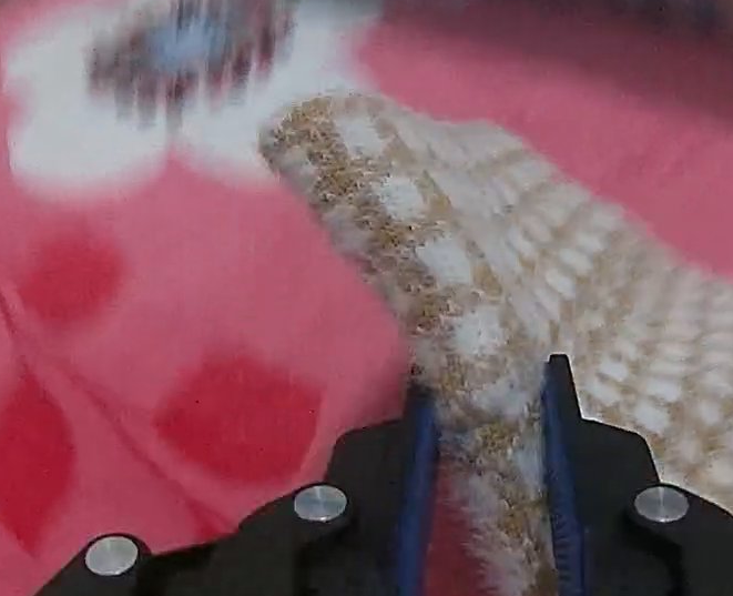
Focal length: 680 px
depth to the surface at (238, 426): 0.20 meters.
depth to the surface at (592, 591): 0.07 meters.
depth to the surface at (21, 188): 0.28 meters.
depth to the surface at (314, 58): 0.33 meters.
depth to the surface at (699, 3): 0.34 meters.
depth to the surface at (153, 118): 0.30 meters.
